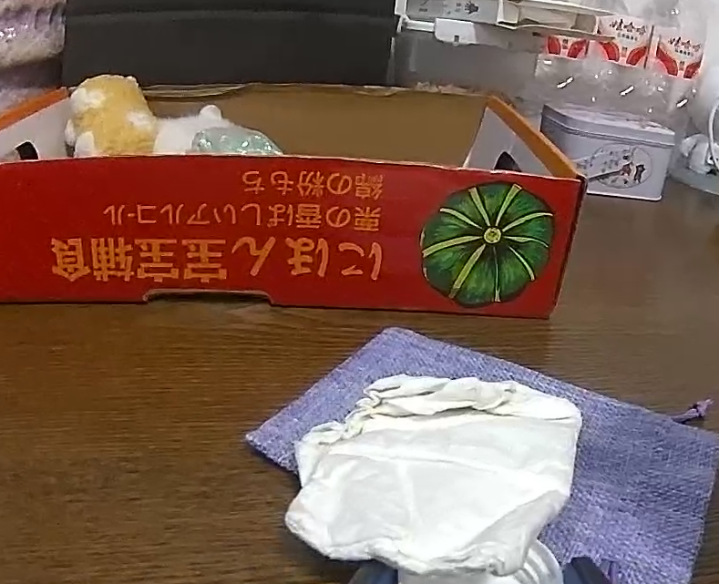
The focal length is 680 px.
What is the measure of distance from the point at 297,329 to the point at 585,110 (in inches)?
15.04

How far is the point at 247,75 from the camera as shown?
48.9 centimetres

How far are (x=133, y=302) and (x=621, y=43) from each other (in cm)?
47.8

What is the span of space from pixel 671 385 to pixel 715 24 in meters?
0.520

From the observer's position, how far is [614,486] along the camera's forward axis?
7.56 inches

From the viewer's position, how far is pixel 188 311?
0.299 metres

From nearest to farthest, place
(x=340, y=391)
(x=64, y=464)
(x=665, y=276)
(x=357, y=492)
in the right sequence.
1. (x=357, y=492)
2. (x=64, y=464)
3. (x=340, y=391)
4. (x=665, y=276)

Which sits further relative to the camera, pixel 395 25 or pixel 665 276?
pixel 395 25

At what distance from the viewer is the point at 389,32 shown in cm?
48.2

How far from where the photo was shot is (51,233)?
0.934ft

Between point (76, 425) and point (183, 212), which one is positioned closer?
point (76, 425)

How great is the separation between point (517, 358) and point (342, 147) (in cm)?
26.7

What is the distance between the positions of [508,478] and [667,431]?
0.278ft

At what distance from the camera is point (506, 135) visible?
41.8cm

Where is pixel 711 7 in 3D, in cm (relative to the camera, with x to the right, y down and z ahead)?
(34.1, -31.0, 59.2)

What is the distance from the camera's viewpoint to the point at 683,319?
0.325 m

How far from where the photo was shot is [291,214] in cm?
28.5

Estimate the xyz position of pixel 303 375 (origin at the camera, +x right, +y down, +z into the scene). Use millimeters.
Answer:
(-21, 31, 257)

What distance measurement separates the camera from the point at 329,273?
0.977 feet

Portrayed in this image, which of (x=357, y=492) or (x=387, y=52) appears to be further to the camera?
(x=387, y=52)

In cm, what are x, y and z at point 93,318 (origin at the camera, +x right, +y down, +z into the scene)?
(-12.1, 0.8, 29.3)

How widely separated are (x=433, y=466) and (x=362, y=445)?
2.3 centimetres

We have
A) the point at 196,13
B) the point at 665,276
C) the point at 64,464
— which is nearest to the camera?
the point at 64,464
